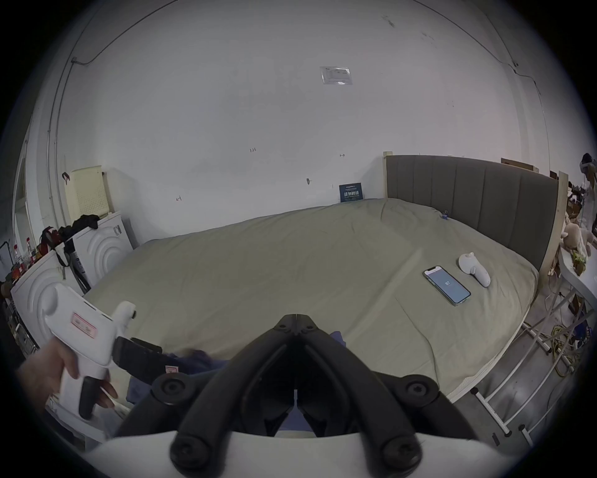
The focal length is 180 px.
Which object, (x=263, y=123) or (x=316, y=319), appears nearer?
(x=316, y=319)

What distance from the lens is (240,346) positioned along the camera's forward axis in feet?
0.97

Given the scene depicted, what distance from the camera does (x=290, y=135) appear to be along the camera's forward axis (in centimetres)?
105.2

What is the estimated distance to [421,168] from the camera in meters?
0.74

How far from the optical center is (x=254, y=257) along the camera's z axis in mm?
630

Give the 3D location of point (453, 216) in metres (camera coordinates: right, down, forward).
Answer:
(0.693, -0.103, 0.588)

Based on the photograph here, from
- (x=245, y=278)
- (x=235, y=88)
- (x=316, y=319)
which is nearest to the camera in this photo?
(x=316, y=319)

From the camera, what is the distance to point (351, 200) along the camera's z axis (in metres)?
1.27

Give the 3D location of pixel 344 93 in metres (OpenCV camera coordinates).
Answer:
(0.331, -1.044, 0.954)

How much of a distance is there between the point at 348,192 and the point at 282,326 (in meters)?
1.27

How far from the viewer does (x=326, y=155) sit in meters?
1.13

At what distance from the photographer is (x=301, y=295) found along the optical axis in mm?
420

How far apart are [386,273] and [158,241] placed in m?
1.44

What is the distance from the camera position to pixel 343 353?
0.07m

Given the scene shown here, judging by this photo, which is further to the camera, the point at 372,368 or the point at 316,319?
the point at 316,319

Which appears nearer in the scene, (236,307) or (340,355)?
(340,355)

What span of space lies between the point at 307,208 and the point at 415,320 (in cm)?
94.6

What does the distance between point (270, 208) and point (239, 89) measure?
2.970 ft

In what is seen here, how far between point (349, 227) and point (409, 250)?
0.29 meters

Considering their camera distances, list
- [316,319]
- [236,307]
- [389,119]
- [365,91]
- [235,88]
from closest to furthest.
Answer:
[316,319] → [236,307] → [235,88] → [365,91] → [389,119]

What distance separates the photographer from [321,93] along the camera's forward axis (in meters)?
0.95

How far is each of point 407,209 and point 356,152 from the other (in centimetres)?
59.2

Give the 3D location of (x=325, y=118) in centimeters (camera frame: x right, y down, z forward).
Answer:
(18.4, -83.4, 102.6)
